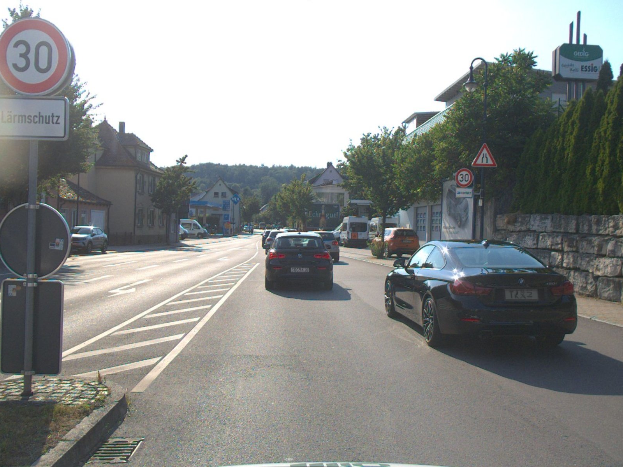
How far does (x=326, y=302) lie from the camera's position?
13.5 m

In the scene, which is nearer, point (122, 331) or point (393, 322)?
point (122, 331)

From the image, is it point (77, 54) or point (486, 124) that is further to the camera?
point (486, 124)

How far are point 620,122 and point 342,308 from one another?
8.39 metres

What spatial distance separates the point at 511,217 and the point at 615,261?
580 centimetres

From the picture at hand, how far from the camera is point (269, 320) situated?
1076 centimetres

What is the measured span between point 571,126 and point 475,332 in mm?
12023

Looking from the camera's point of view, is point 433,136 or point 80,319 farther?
point 433,136

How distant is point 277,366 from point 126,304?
6.69 meters

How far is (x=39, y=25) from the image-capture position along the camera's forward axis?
16.5 ft

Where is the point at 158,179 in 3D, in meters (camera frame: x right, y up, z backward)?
(-14.92, 5.00, -61.12)

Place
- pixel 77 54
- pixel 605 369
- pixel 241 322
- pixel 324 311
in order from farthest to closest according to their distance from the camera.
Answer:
pixel 324 311
pixel 241 322
pixel 605 369
pixel 77 54

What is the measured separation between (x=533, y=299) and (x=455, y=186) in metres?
13.9

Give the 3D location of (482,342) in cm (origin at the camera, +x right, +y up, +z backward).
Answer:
(231, -140, -852)

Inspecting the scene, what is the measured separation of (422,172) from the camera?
27102 millimetres

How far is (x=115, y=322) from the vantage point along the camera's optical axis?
10611 mm

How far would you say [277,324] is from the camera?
1035cm

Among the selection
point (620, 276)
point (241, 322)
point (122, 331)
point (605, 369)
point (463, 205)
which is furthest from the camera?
point (463, 205)

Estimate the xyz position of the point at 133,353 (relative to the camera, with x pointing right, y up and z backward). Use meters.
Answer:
(-2.23, -1.44, -7.89)

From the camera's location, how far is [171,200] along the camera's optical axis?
186 ft

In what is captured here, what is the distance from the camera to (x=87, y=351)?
807cm

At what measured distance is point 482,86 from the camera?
72.5 feet

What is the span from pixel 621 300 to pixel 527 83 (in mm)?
9980
